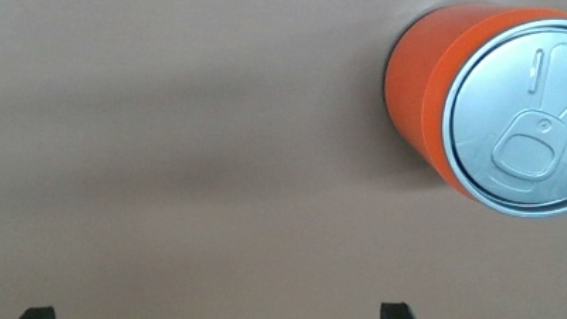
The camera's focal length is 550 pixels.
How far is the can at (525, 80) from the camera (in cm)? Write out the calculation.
Real size ≈ 16.3 cm
Opposite edges: (469, 194), (560, 12)
Apparent size = √((560 - 469)² + (194 - 12)²) = 203 px
Depth = focal length · real size / apparent size = 550 · 16.3 / 203 = 44.2 cm
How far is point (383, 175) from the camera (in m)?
0.67
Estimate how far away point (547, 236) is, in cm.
67.3
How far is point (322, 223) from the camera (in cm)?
68.3
